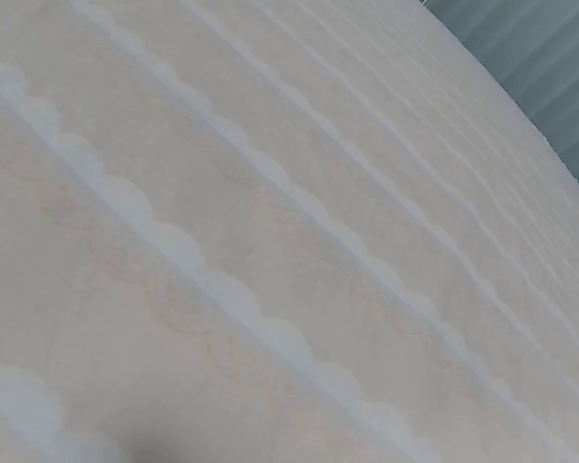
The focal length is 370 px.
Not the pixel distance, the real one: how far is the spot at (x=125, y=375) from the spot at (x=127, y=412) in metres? 0.012 metres.
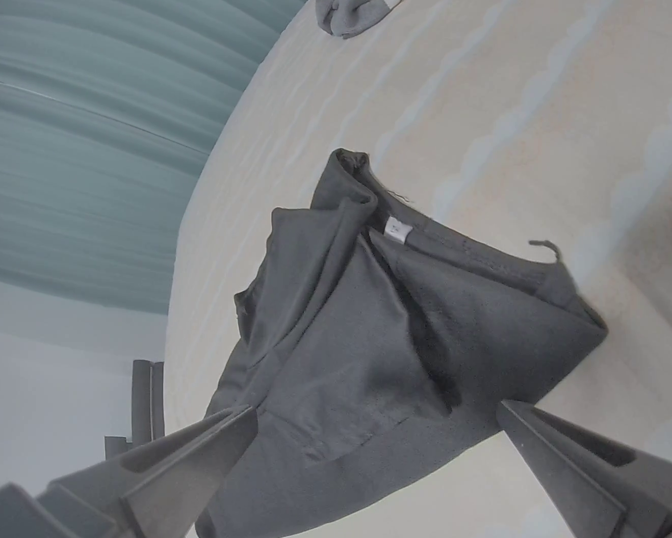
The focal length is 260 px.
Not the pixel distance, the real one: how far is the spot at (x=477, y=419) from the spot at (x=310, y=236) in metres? 0.177 metres.
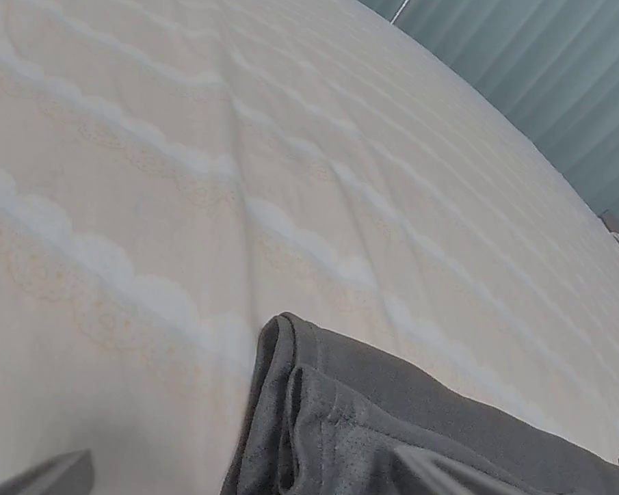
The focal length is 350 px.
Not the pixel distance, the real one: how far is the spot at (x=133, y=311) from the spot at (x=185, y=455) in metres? 0.051 metres.
